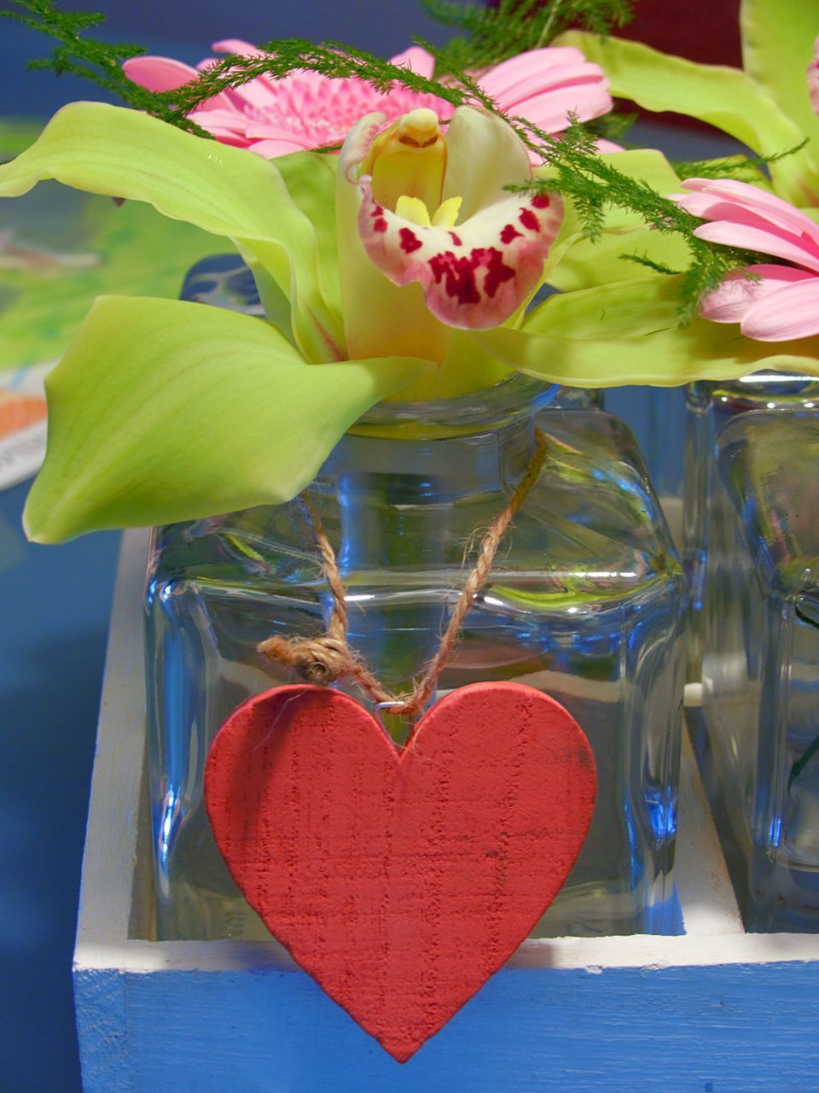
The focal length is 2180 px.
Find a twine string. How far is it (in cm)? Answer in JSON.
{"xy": [335, 645], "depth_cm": 28.3}
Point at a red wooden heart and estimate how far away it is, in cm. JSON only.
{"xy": [402, 840], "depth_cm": 29.0}
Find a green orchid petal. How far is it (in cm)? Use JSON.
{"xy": [188, 417], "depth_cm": 27.0}
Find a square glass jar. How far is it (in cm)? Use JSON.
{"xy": [403, 594], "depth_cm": 29.2}
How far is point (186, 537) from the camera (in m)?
0.30
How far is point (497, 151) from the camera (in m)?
0.28
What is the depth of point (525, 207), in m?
0.28
